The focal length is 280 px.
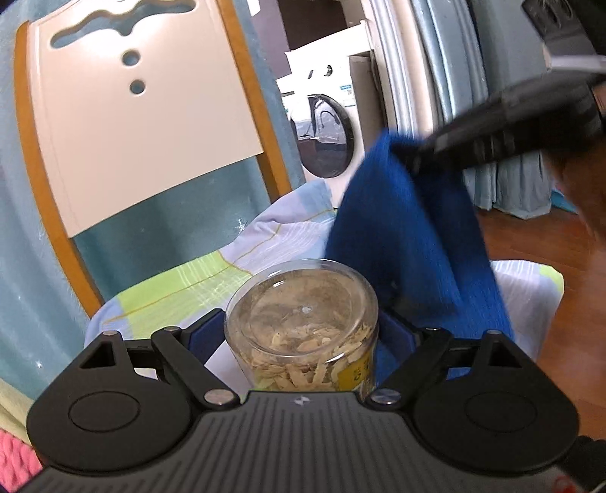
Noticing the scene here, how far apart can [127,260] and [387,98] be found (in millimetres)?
1228

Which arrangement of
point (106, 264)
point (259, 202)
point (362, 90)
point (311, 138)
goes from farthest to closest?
1. point (311, 138)
2. point (362, 90)
3. point (259, 202)
4. point (106, 264)

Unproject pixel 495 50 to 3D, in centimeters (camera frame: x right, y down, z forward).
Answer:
(91.2, -94.5, 85.3)

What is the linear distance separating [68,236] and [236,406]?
31.9cm

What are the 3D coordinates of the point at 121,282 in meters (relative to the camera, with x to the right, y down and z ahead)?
(-0.315, 0.056, 0.417)

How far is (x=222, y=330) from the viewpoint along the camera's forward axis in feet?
0.42

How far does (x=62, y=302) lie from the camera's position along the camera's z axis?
30.0 centimetres

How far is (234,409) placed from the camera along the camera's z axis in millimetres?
59

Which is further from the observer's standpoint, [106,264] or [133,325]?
[106,264]

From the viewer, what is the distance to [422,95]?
3.397ft

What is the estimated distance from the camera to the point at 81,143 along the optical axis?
23.9 cm

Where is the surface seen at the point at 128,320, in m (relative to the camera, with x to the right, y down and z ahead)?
(-0.200, 0.080, 0.275)

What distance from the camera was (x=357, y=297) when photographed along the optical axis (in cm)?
11.9

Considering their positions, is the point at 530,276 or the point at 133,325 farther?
the point at 133,325

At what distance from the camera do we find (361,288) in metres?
0.12

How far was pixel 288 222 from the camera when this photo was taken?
424 mm

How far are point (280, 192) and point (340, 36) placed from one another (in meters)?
1.16

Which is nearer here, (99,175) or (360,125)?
(99,175)

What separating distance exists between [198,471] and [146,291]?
319 millimetres

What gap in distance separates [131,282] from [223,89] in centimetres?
34.9

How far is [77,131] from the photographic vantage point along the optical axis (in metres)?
0.23

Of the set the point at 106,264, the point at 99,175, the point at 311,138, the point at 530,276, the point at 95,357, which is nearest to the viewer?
the point at 95,357

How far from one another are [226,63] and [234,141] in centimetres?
11.9
